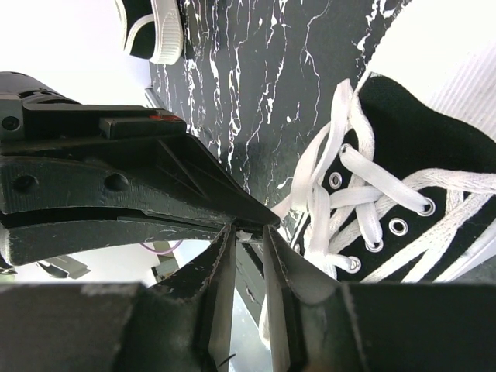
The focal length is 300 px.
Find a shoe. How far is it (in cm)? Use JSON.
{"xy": [152, 29], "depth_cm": 41.5}
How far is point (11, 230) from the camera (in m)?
0.122
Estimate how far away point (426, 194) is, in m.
0.130
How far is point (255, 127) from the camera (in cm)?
33.1
